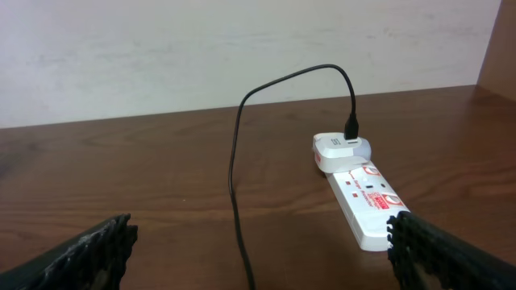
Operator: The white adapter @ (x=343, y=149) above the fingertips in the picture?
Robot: Yes.
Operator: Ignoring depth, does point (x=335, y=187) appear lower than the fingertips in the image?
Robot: No.
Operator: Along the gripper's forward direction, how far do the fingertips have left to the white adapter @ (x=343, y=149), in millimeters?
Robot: 226 mm from the fingertips.
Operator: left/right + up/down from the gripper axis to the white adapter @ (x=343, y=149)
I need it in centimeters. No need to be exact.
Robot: Shift 11 cm right and 7 cm down.
